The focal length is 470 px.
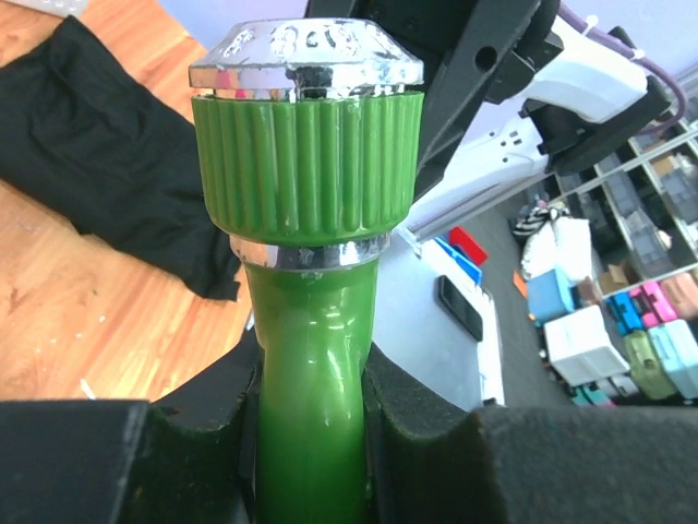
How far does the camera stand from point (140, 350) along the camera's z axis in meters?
0.422

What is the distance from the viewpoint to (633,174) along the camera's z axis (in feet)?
14.974

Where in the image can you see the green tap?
(310, 164)

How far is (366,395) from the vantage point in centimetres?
8.7

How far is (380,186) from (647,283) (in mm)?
4403

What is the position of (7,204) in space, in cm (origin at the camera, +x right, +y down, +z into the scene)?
(-29.7, -5.0, 38.5)

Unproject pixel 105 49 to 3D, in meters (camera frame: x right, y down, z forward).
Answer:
(-0.278, -0.242, 0.514)

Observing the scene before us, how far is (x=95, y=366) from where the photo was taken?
15.14 inches

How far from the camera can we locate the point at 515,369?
126.38 inches

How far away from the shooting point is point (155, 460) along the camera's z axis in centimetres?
3.9

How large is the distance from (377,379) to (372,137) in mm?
47

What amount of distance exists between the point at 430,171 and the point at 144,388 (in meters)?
0.326

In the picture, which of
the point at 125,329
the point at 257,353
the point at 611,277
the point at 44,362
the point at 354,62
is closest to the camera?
the point at 354,62

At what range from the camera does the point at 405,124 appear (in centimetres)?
7.3

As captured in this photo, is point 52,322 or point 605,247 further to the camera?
point 605,247

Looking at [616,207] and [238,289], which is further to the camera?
[616,207]

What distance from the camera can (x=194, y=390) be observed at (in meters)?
0.082

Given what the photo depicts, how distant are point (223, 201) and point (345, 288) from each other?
0.080 feet
